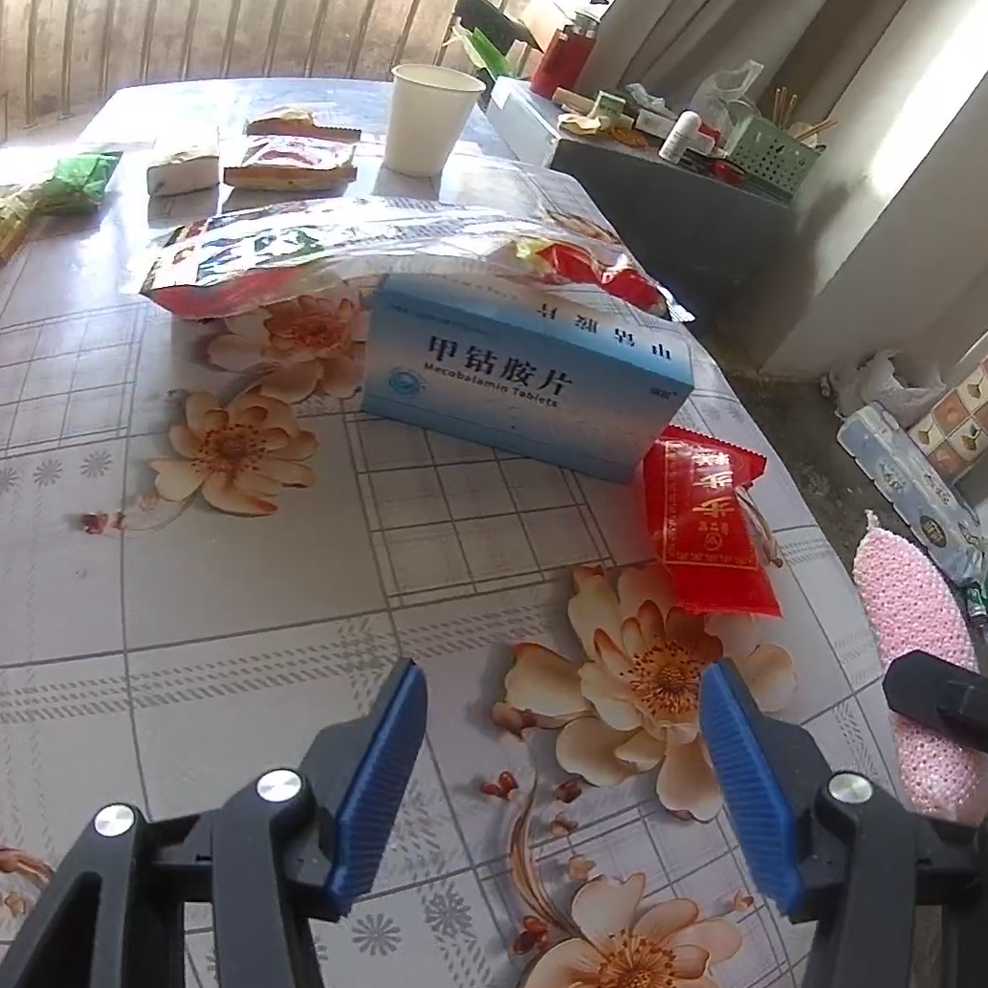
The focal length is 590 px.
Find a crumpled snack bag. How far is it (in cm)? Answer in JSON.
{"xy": [327, 257], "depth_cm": 19.5}
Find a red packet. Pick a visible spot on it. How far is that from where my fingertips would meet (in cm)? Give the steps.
Where the fingertips would meet: at (555, 685), depth ≈ 13.1 cm
Red packet: at (710, 520), depth ≈ 23.9 cm
Ahead = object depth − fingertip depth = 23.9 − 13.1 = 10.8 cm
Right of the fingertips ≈ 6.4 cm
Down from the fingertips ≈ -4.0 cm
Total distance = √(ahead² + right² + down²) = √(10.8² + 6.4² + (-4.0)²) = 13.2 cm
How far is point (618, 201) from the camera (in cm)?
89.8
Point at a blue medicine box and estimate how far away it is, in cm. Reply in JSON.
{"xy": [528, 377], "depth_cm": 23.0}
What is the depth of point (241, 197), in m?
0.317
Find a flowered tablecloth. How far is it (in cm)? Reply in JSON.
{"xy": [78, 606], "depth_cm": 15.9}
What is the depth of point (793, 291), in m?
1.211
